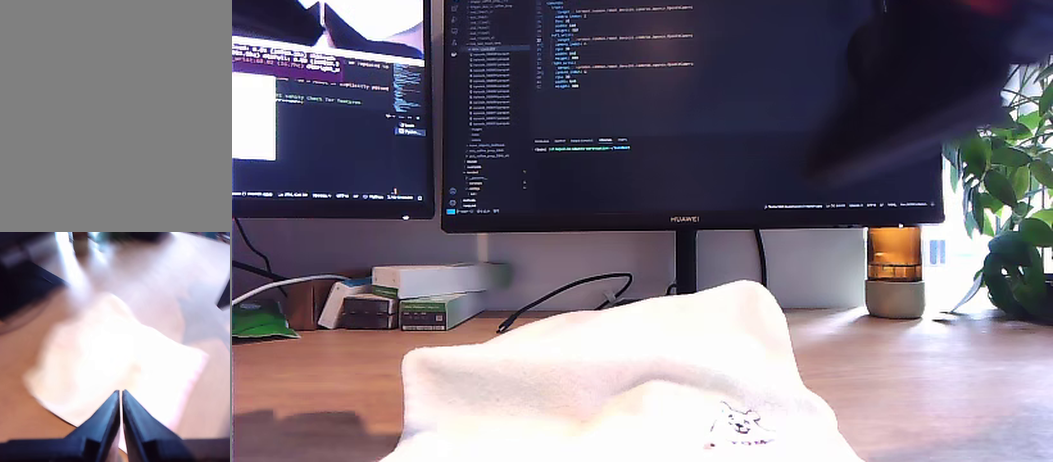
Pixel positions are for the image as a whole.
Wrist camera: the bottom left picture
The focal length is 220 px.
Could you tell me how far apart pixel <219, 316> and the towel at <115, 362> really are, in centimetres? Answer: Around 25.3 centimetres.
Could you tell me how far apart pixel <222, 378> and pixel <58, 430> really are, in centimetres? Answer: Around 27.4 centimetres.
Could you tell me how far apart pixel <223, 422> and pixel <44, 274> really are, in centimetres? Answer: Around 50.6 centimetres.
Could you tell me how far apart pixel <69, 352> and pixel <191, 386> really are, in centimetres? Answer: Around 21.4 centimetres.
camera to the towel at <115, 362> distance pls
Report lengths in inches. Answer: Around 15.2 inches.
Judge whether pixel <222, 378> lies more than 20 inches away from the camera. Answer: No.
